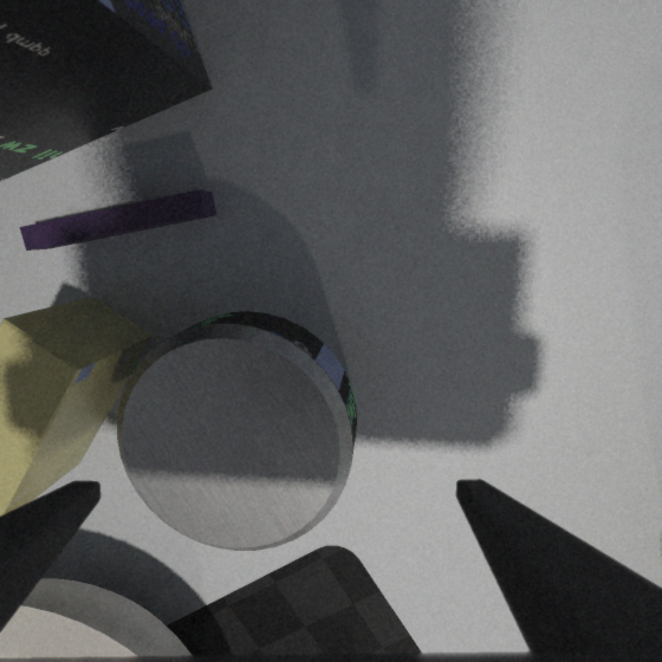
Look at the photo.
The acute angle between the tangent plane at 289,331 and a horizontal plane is 90°.
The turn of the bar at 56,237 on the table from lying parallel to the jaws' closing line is 11°.
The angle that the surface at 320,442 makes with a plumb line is 90°.
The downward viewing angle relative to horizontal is 77°.
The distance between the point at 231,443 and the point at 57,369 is 2.4 inches.
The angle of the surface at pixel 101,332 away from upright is 0°.
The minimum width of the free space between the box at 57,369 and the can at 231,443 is 0.3 inches.
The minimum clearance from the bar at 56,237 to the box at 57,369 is 0.8 inches.
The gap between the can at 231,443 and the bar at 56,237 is 1.4 inches.
